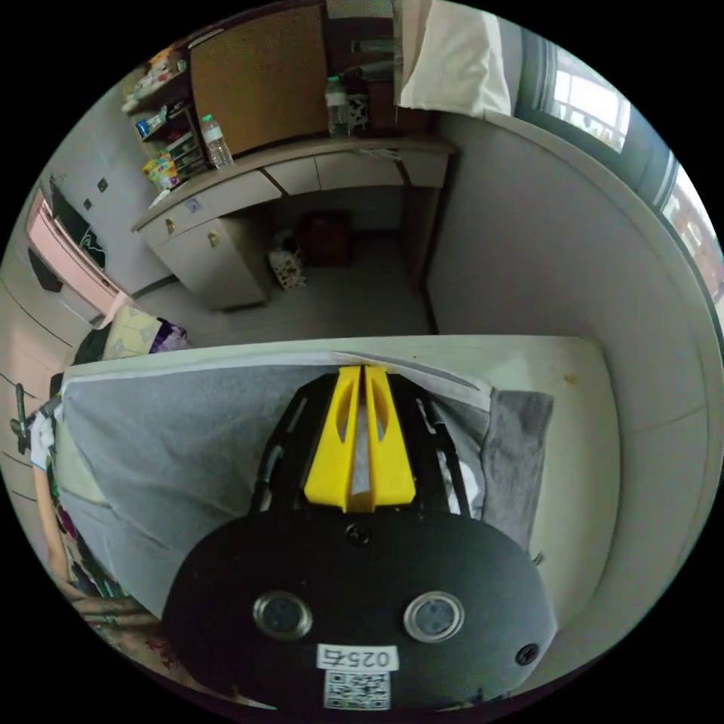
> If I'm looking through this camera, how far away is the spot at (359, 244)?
1.289 m
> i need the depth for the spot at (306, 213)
1.094 m
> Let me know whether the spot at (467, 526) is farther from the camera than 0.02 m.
yes
